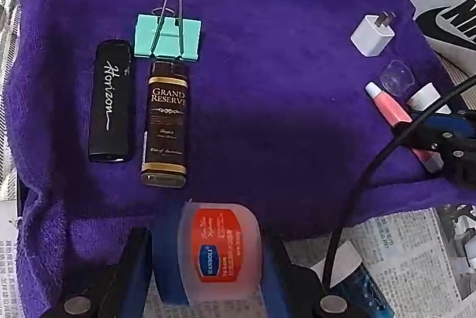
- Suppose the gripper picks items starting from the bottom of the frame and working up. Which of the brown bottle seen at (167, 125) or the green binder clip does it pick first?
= the brown bottle
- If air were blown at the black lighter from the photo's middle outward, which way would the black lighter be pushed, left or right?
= left
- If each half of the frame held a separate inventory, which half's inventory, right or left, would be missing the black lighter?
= right
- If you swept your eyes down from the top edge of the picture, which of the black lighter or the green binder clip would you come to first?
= the green binder clip
